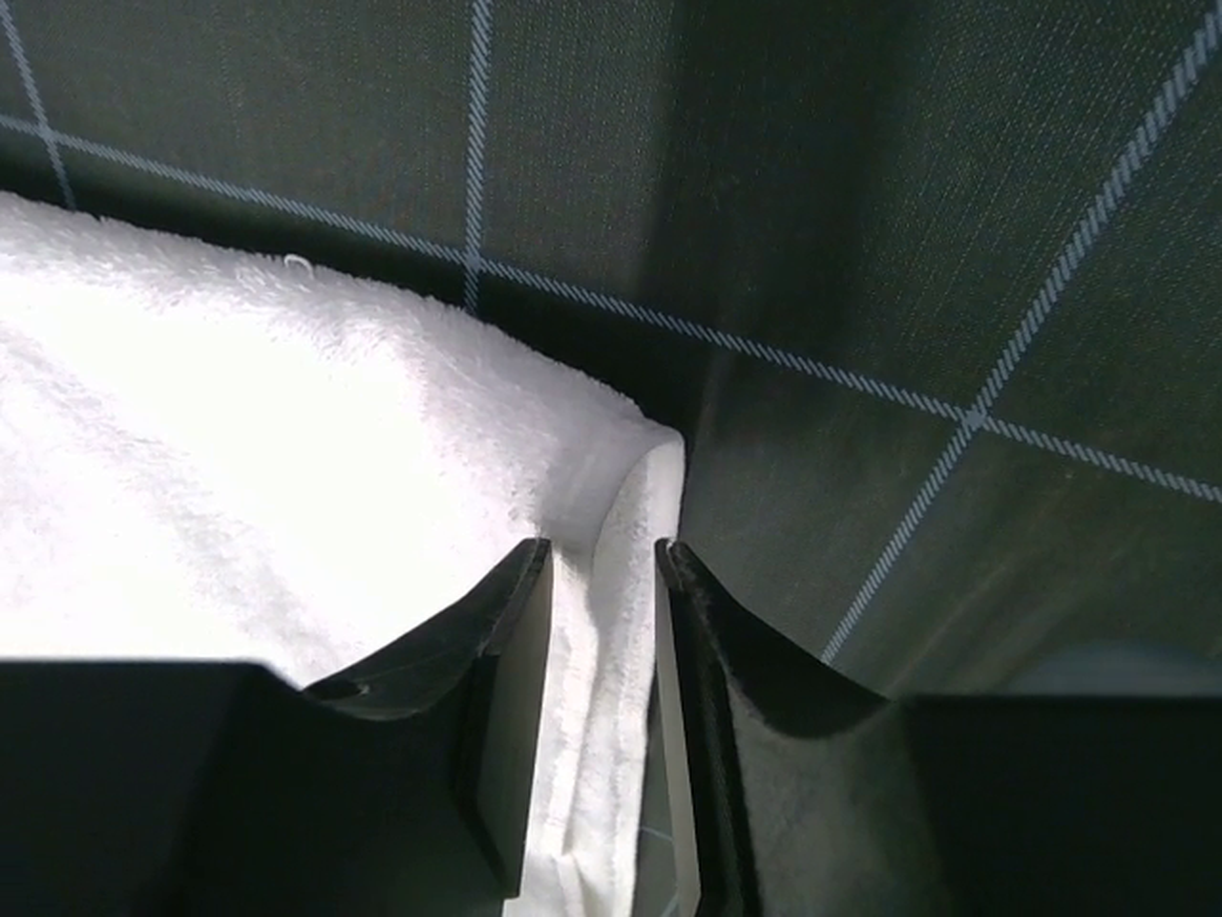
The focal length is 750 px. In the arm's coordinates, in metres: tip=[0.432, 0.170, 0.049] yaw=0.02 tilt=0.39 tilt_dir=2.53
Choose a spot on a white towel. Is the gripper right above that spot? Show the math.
White towel: pixel (270, 459)
Going straight down, the gripper lands at: (604, 539)
Gap right in the image ≈ -0.086 m
Gap up in the image ≈ -0.003 m
Image right, in the arm's axes = (cos(yaw), sin(yaw)) = (cos(0.02), sin(0.02)) = (1.000, 0.020)
Image up, in the arm's axes = (-sin(yaw), cos(yaw)) = (-0.020, 1.000)
Move = gap right × image right + gap up × image up = -0.086 × (1.000, 0.020) + (-0.003) × (-0.020, 1.000) = (-0.086, -0.005) m
Goal = tip + move = (0.432, 0.170) + (-0.086, -0.005) = (0.346, 0.165) m
Distance to move = √((-0.086)² + (-0.005)²) = 0.086 m
Lined up (within 0.02 m)? 0.086 ≥ 0.02, so no
